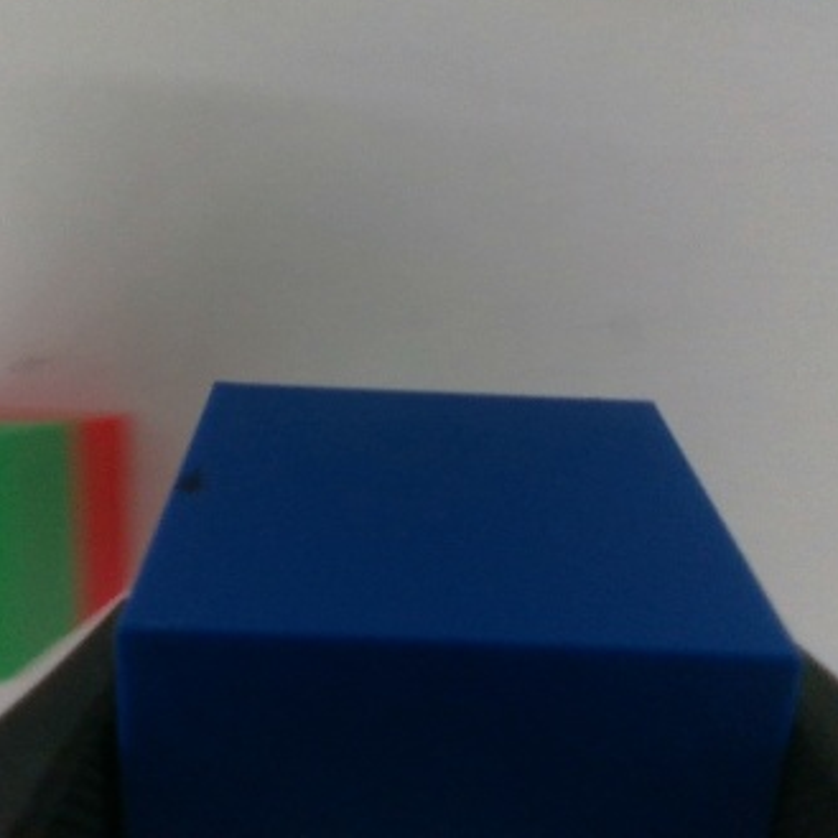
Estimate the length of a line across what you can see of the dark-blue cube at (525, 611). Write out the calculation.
Actual span ≈ 5.8 cm
Opposite edges: (126, 611), (770, 611)
Span in the image = 770 − 126 = 644 px
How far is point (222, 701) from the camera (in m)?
0.09
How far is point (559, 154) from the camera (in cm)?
31.6
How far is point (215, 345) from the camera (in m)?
0.32
